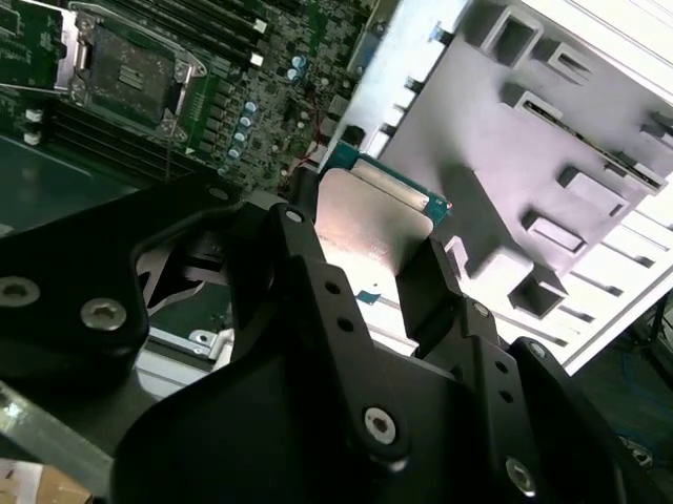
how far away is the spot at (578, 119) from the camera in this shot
Around 32.7 centimeters.
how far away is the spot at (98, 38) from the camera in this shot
Around 30.0 centimeters.
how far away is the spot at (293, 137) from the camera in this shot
Around 33.3 centimeters.
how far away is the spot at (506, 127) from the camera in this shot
Around 33.5 centimeters.
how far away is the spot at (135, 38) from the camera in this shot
Around 30.0 centimeters.
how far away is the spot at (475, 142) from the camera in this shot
Around 34.2 centimeters.
